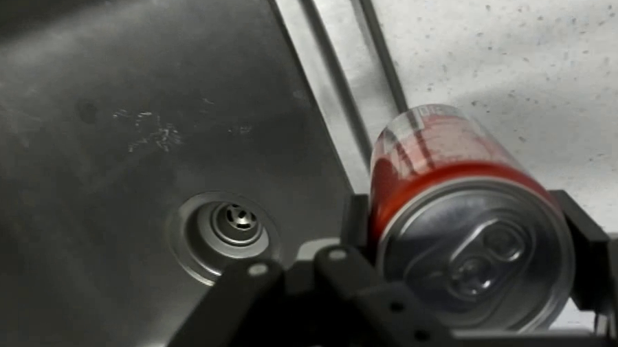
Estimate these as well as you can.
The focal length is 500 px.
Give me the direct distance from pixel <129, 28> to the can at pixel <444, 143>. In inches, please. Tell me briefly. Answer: As the crow flies, pixel <129, 28> to the can at pixel <444, 143> is 13.1 in.
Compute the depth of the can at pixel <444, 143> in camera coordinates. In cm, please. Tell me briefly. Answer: Seen from the camera, the can at pixel <444, 143> lies at a depth of 16.7 cm.
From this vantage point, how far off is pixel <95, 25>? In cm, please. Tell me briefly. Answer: From where the picture was taken, pixel <95, 25> is about 42.1 cm away.
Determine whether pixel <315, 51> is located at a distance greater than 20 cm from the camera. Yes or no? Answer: Yes
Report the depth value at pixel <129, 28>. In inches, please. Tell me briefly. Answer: The estimated depth of pixel <129, 28> from the camera is 16.5 in.
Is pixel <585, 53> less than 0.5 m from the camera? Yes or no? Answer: Yes
